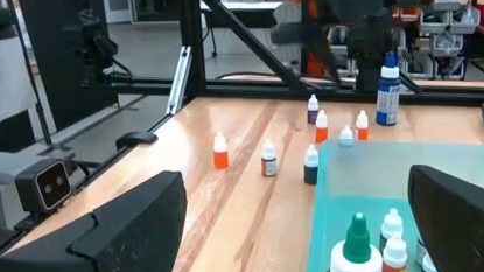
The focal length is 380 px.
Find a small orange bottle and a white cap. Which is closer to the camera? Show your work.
Small orange bottle: pixel (221, 144), depth ≈ 49.8 cm
White cap: pixel (394, 252), depth ≈ 28.9 cm
Comparison: 28.9 < 49.8
Answer: white cap
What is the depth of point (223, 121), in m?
0.665
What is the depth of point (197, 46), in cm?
77.2
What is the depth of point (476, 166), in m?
0.390
